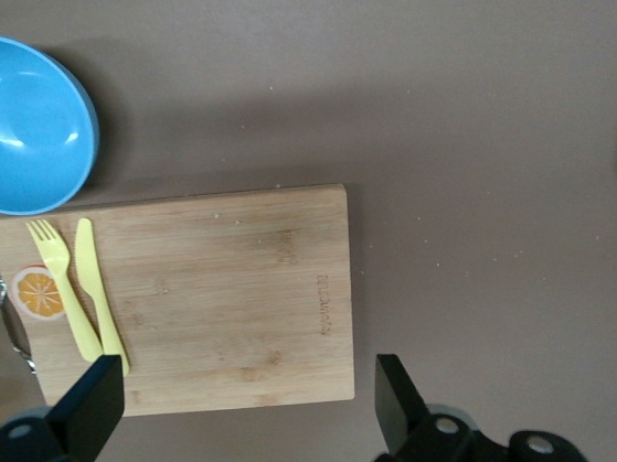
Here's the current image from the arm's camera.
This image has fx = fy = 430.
How far is the cutting board at (227, 285) beyond where the jaws currently end, along the gripper axis in cm? No need to be exact. Answer: 24 centimeters
lateral offset of the cutting board at (227, 285) from the gripper fingers in cm? No need to be exact. Answer: left: 4 centimeters
